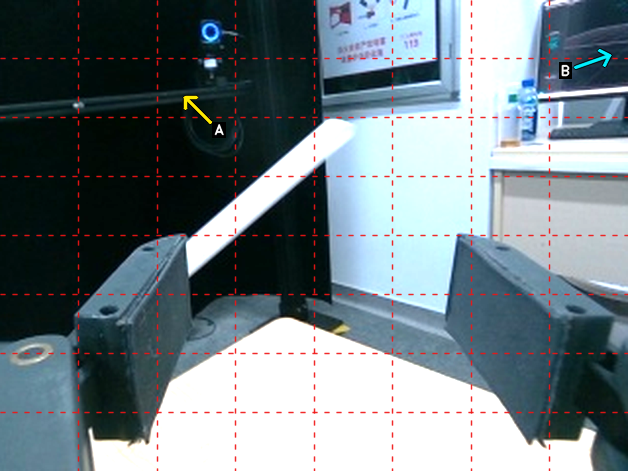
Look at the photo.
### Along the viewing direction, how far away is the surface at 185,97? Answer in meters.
1.46 m

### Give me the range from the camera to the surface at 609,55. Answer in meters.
1.52 m

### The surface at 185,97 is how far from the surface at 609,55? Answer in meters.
1.46 m

